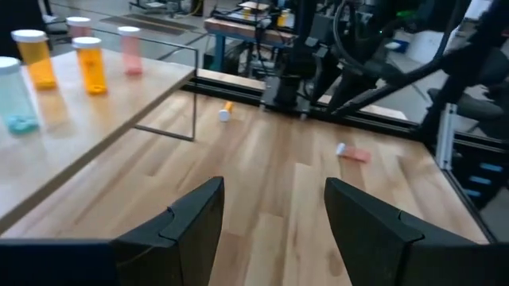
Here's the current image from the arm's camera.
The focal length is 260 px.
- Counting everything to the gripper's left as seen by the camera, is the pink medicine bottle at (130,32) one of the things counted?
= yes
- Relative to the pink medicine bottle at (130,32), is a leftward gripper move in the camera view a move toward or away from it?
= toward
